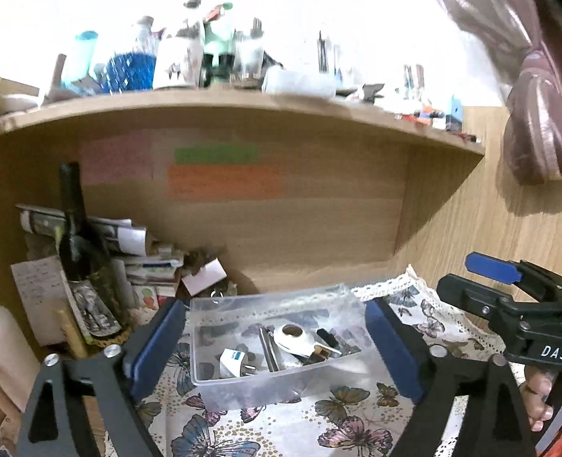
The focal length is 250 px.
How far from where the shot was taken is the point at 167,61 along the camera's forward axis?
18.4cm

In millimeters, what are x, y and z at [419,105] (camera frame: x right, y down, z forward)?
(210, -186, 291)

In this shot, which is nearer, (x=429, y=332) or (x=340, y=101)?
(x=340, y=101)

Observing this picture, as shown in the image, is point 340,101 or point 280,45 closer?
point 340,101

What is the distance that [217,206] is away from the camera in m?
0.432

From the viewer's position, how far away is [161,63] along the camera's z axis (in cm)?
18.5

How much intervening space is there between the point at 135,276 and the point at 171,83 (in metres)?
0.257

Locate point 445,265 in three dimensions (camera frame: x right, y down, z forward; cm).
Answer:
(34.8, 7.7, 42.7)

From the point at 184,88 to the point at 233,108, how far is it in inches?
2.39

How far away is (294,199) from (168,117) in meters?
0.283

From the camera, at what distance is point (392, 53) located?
443mm

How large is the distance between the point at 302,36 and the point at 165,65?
28.1 cm

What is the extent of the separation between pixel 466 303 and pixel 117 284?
1.226 feet

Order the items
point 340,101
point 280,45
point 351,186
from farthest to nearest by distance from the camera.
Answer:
point 351,186
point 280,45
point 340,101

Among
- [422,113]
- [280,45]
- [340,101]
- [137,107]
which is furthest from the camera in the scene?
[280,45]

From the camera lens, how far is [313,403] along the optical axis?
25.2 centimetres

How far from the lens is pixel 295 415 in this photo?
23.4cm

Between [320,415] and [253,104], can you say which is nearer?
[253,104]

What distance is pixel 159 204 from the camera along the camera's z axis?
15.65 inches

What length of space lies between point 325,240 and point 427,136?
31.3 cm

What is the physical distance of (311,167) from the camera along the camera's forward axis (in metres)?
0.461

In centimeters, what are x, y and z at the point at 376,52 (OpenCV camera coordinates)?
(22.9, -41.6, 43.5)

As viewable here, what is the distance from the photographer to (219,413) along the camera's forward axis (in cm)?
22.7
